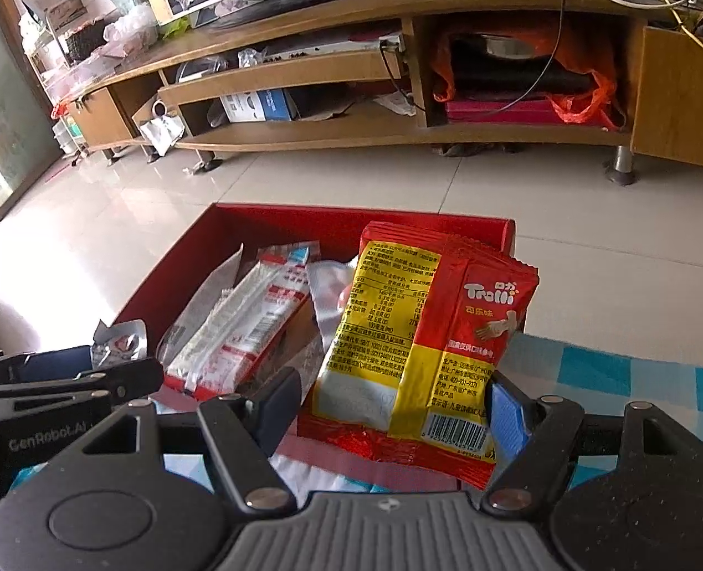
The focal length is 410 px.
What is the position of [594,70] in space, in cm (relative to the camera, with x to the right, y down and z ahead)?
(42.0, -38.2, 56.3)

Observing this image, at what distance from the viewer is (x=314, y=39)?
0.72m

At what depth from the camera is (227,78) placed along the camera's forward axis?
2.710ft

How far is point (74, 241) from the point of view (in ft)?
4.01

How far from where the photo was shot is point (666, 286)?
53.2cm

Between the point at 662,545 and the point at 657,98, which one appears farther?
the point at 657,98

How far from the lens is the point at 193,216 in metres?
1.03

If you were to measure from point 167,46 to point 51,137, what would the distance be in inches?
67.16

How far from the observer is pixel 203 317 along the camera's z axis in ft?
1.03

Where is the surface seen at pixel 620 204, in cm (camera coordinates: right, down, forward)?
(51.5, -15.7, 66.6)

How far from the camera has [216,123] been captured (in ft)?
3.50

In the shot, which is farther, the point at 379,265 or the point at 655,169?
the point at 655,169

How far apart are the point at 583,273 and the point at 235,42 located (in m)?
0.81

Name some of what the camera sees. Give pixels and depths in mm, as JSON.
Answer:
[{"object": "checked cloth", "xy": [634, 378], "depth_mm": 236}]

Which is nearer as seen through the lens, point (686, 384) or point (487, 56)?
point (686, 384)

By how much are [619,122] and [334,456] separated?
0.75 meters

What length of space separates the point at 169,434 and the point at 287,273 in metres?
0.22

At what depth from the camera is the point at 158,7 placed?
944 mm
